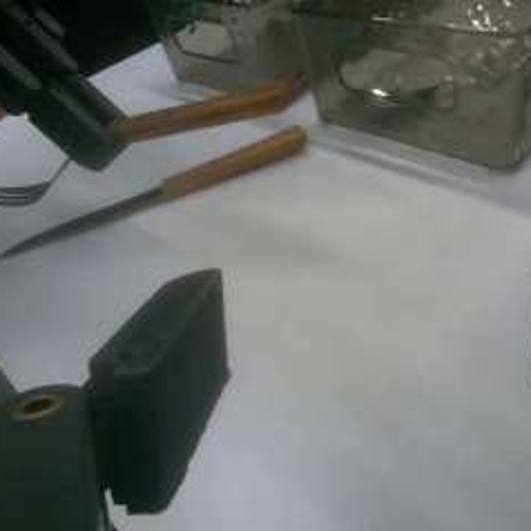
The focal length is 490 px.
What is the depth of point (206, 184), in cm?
30.9
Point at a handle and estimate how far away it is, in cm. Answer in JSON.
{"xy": [282, 143], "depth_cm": 31.2}
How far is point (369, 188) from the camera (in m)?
0.280
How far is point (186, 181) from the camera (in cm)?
30.4
